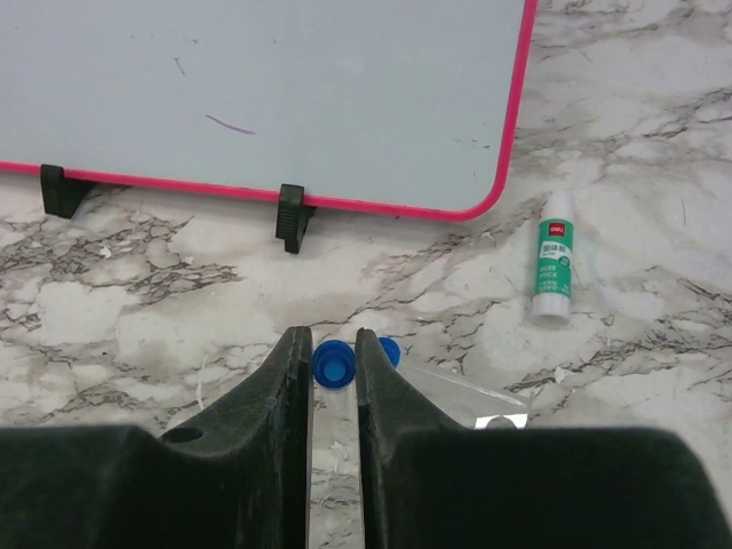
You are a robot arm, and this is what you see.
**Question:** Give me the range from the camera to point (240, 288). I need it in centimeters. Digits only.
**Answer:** 29.4

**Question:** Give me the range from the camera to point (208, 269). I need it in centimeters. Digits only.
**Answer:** 30.1

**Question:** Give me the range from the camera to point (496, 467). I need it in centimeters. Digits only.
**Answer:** 3.2

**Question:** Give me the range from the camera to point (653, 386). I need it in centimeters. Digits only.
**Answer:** 26.2

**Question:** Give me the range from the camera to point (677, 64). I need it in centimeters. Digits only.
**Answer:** 36.3

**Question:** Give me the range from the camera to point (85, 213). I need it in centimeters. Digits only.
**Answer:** 32.2

